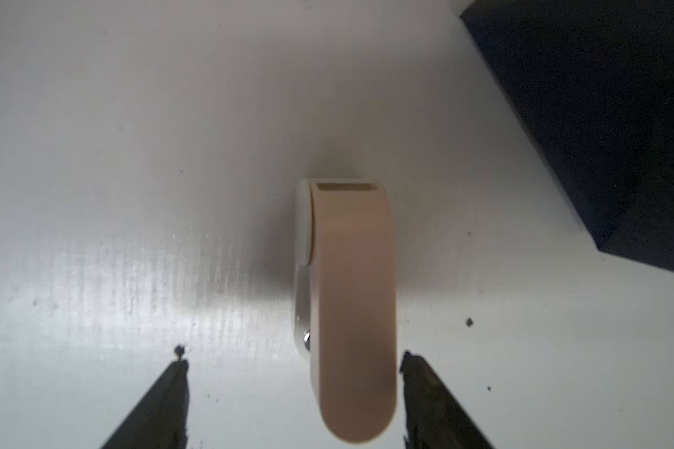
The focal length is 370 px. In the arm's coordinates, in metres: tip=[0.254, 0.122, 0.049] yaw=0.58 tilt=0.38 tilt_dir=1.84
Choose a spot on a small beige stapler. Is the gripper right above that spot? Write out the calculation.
Small beige stapler: at (351, 307)
Going straight down, the gripper lands at: (278, 304)
Gap right in the picture ≈ 0.016 m
Gap up in the picture ≈ 0.017 m
Picture right, in the arm's axes = (cos(yaw), sin(yaw)) = (cos(0.58), sin(0.58)) = (0.836, 0.548)
Picture up, in the arm's axes = (-sin(yaw), cos(yaw)) = (-0.548, 0.836)
Move = gap right × picture right + gap up × picture up = 0.016 × (0.836, 0.548) + 0.017 × (-0.548, 0.836) = (0.004, 0.023) m
Target = tip + move = (0.254, 0.122) + (0.004, 0.023) = (0.258, 0.145) m
Length of the move = √(0.004² + 0.023²) = 0.023 m
Lined up (within 0.02 m)? 0.023 ≥ 0.02, so no
